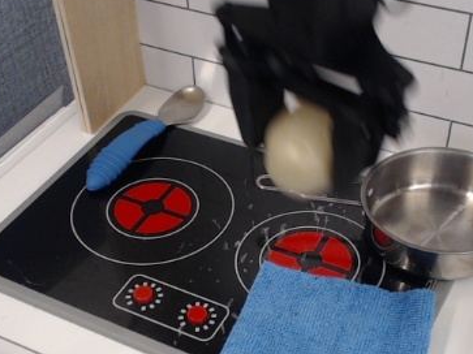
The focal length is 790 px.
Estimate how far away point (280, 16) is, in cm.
32.9
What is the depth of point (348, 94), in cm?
34.6
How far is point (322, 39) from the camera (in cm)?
32.6
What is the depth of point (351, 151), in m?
0.348
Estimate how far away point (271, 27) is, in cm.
33.7
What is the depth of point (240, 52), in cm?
36.5
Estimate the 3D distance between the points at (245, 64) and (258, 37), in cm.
2.0
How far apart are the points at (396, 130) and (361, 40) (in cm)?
4.2
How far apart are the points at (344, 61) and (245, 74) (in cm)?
5.2
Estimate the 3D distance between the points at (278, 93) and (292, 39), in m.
0.060
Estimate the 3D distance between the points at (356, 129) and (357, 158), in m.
0.017
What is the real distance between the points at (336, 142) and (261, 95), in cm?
5.5
